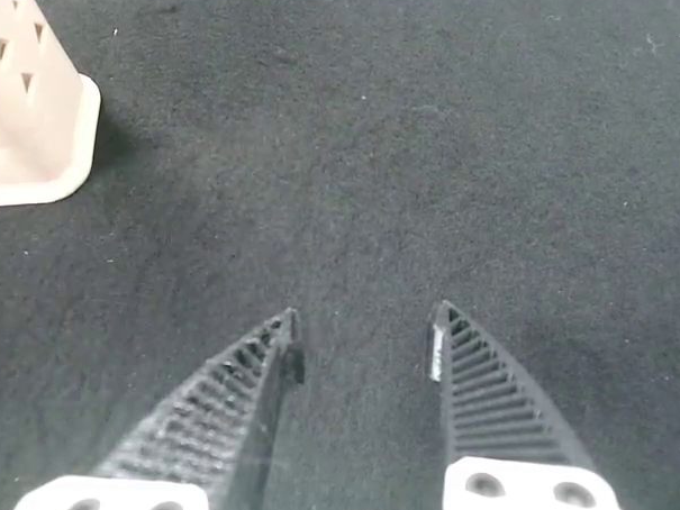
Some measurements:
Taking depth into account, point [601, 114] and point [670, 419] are 6 inches apart.
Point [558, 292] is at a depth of 9 inches.
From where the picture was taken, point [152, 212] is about 10 inches away.
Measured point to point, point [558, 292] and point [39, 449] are 9 inches apart.
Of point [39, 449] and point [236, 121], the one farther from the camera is point [236, 121].
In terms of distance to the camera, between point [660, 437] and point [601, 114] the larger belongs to point [601, 114].
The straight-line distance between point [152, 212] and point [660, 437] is 9 inches.
